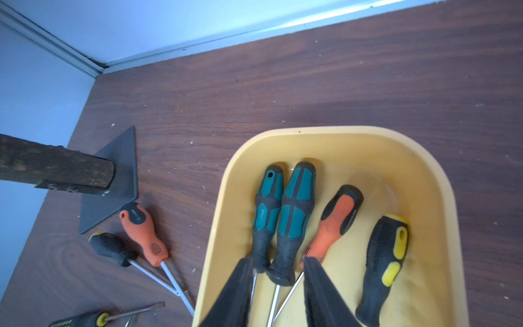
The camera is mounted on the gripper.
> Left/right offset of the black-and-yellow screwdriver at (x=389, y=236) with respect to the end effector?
right 0.087 metres
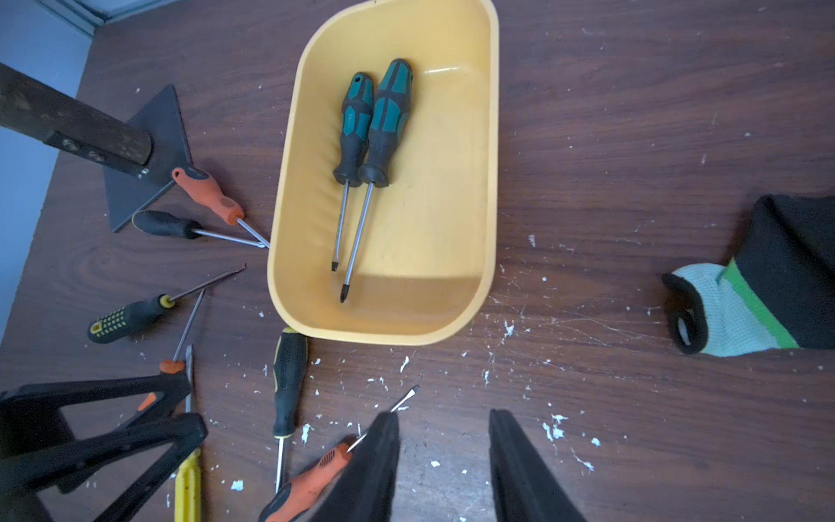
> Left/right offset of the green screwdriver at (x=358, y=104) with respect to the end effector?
left 0.073 metres
